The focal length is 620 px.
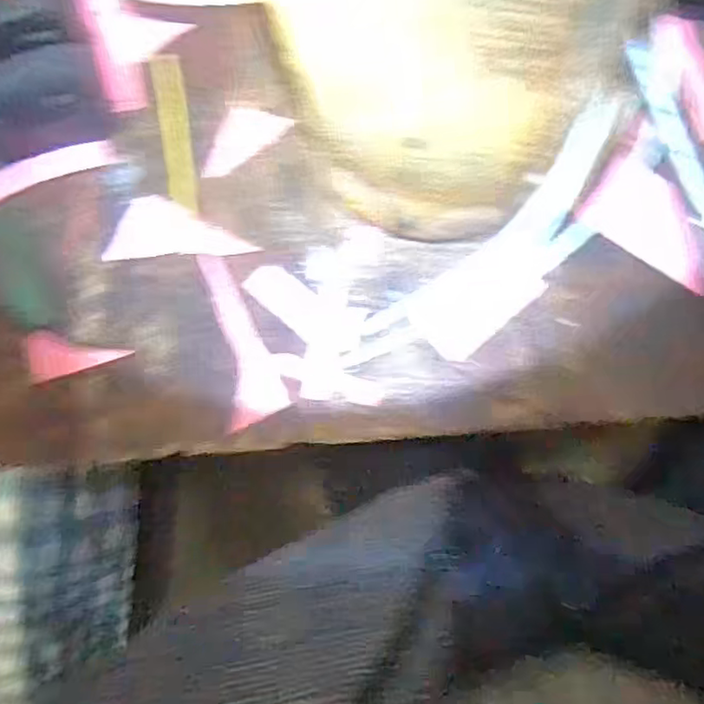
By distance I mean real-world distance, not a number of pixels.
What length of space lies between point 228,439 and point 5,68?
0.304 m

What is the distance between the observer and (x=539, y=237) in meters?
0.417

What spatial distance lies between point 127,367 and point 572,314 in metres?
0.314

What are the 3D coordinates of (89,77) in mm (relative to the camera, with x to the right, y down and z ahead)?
(-198, -207, 466)

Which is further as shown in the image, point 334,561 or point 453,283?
point 453,283

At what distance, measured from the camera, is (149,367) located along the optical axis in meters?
0.440

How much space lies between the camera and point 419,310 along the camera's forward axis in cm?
42.5

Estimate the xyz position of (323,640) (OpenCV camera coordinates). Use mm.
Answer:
(-9, 92, 196)

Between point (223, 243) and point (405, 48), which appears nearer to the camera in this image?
point (405, 48)

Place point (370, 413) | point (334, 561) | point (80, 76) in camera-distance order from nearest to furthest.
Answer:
point (334, 561), point (370, 413), point (80, 76)

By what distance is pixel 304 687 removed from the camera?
0.190 m

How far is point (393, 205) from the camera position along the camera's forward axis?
412 mm

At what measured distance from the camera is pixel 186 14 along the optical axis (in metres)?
0.480

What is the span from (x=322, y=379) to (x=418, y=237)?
0.118 metres

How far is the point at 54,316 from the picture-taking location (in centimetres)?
44.8

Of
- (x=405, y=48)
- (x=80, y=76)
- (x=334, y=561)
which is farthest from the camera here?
(x=80, y=76)

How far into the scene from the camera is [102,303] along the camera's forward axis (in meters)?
0.442

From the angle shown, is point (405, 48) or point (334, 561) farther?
point (405, 48)

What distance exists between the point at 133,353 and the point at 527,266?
28.3cm

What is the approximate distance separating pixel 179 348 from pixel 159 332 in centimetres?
1.8

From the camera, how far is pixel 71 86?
463 millimetres

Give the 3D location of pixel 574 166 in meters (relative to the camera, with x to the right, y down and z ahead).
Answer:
(0.148, -0.124, 0.409)

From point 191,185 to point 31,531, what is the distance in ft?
1.453
